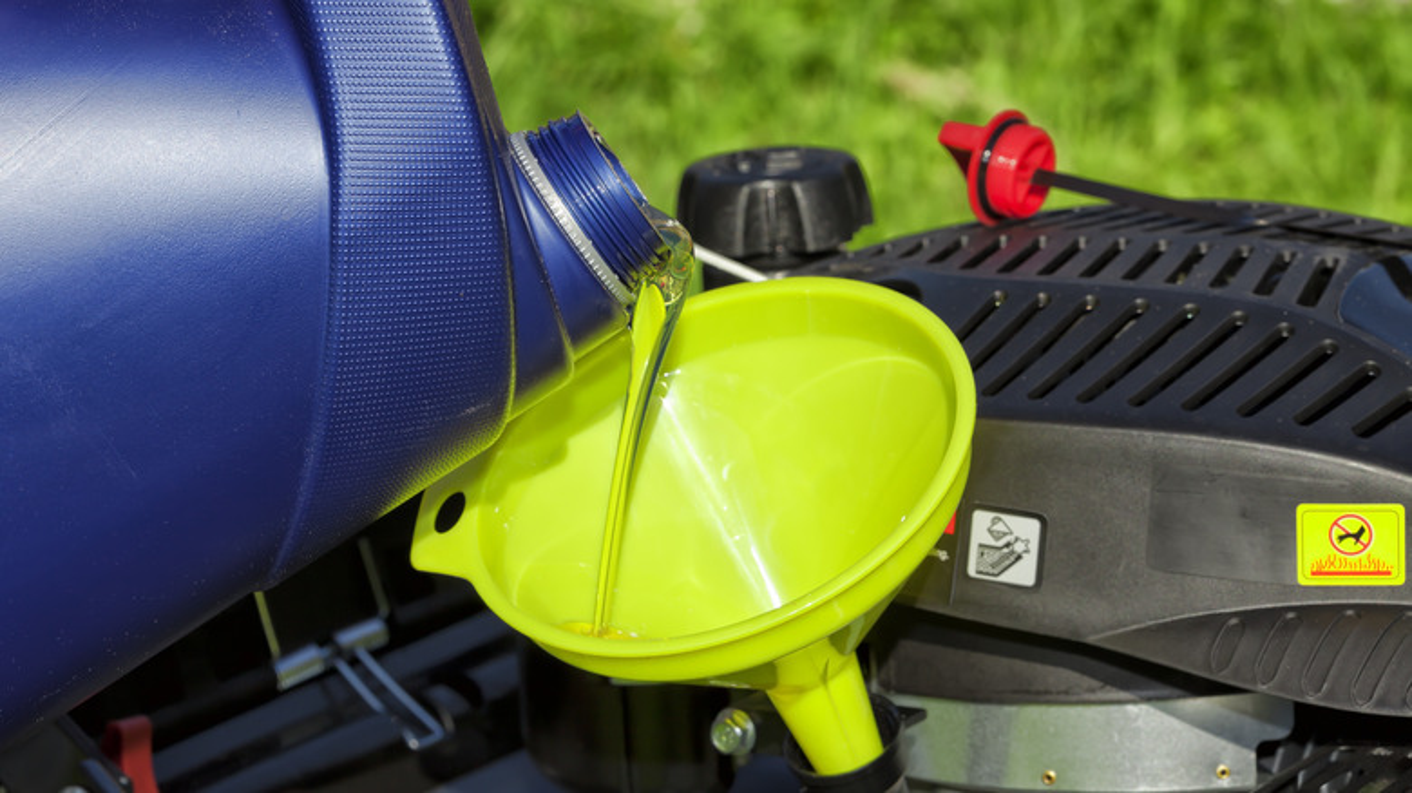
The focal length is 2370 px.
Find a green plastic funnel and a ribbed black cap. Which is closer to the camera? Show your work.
Green plastic funnel: at (728, 502), depth ~ 61.5 cm
Ribbed black cap: at (775, 203), depth ~ 73.7 cm
Depths: 61.5 < 73.7
Closer: green plastic funnel
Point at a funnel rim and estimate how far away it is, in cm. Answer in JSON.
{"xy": [837, 582], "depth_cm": 51.8}
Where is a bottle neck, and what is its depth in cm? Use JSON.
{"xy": [591, 203], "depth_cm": 53.1}
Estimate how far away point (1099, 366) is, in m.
0.604
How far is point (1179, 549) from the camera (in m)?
0.571
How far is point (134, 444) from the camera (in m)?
0.489
